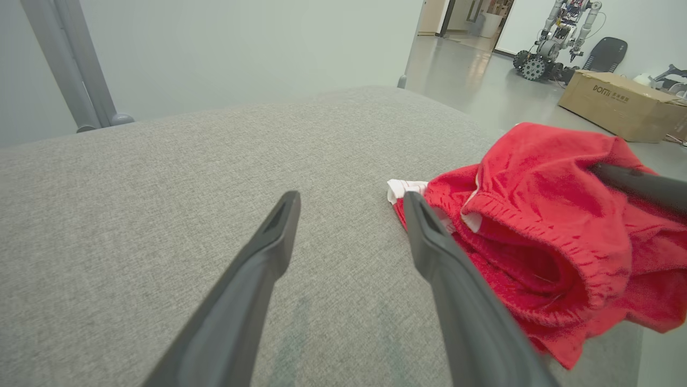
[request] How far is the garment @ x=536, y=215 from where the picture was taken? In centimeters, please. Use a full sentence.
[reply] The distance between the lens and the garment @ x=536, y=215 is 17 cm.
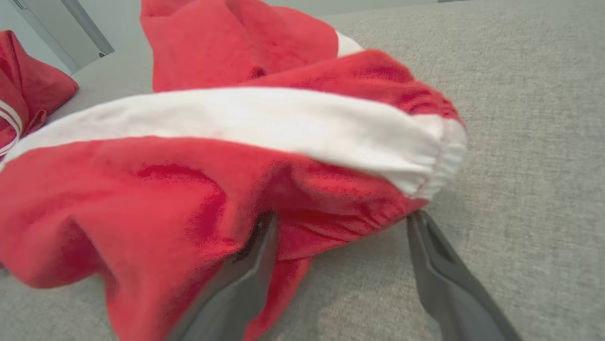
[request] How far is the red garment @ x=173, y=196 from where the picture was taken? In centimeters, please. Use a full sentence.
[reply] The distance between the lens and the red garment @ x=173, y=196 is 10 cm.
